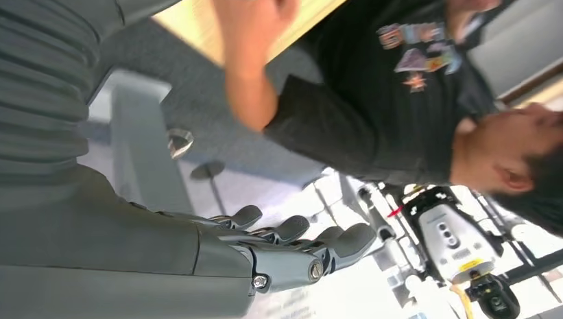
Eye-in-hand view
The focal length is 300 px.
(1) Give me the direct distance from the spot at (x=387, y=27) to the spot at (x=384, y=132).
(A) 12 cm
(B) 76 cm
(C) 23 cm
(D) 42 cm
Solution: C
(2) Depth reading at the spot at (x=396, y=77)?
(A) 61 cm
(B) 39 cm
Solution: A
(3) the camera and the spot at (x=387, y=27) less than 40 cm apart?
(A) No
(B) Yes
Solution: A
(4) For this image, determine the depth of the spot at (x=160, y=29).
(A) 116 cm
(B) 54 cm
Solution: A
